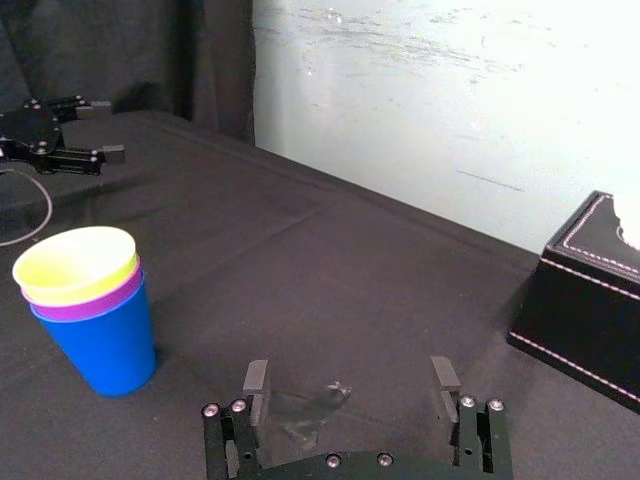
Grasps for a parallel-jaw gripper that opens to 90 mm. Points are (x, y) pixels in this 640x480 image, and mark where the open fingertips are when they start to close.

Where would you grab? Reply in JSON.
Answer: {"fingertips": [[11, 321], [160, 269]]}

